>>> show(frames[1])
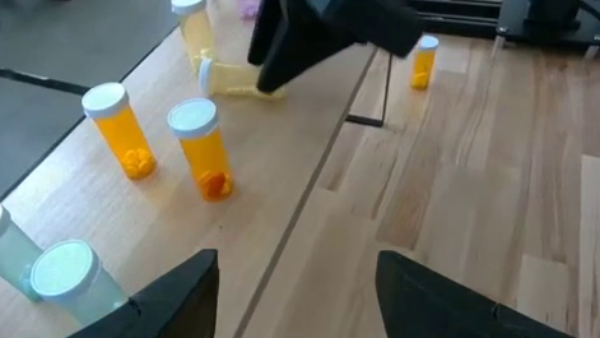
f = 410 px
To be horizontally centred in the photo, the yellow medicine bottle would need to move right.
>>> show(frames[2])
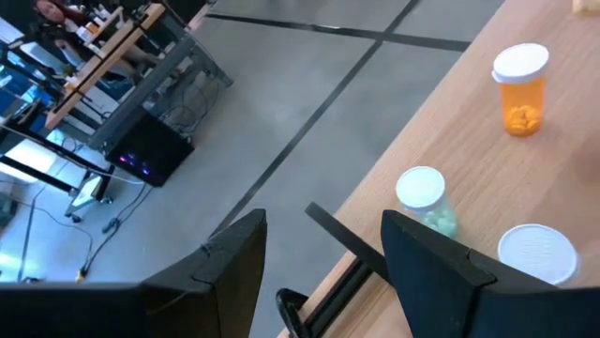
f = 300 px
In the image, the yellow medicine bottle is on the right.
